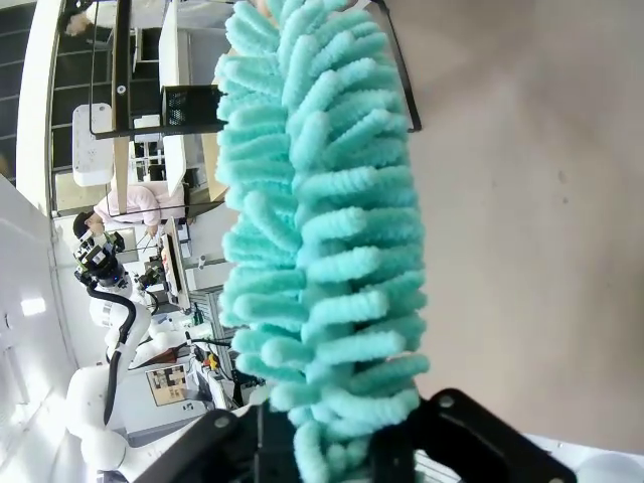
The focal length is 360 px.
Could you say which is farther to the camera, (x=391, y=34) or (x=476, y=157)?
(x=391, y=34)

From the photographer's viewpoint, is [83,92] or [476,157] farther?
[83,92]

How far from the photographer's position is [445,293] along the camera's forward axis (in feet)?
1.42

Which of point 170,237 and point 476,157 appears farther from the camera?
point 170,237

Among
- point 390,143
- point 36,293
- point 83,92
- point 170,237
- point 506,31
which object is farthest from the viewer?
point 83,92

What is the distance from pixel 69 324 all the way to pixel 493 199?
6.08 m

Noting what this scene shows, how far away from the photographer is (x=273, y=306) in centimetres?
10.4

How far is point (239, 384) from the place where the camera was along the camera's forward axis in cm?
249.0

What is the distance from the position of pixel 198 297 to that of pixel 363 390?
8.379 ft

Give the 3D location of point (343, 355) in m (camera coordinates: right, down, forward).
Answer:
(0.006, 0.030, 0.097)

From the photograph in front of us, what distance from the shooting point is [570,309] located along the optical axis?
29.2 cm

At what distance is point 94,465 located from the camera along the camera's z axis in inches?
24.28

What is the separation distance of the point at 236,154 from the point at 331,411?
84mm

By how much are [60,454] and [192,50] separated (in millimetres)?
4347

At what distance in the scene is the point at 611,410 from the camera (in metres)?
0.25

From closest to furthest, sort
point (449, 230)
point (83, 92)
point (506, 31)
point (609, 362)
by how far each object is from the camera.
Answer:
point (609, 362) < point (506, 31) < point (449, 230) < point (83, 92)

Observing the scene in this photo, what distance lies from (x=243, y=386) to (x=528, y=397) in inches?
96.74

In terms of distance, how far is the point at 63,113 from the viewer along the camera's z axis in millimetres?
4295

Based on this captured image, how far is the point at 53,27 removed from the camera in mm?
3903

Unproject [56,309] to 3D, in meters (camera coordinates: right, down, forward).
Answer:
(-3.915, 0.892, 4.280)

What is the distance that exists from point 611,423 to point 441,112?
1.290ft

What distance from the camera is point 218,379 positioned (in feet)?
7.95

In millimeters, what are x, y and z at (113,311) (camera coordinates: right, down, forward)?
(-556, 166, 843)
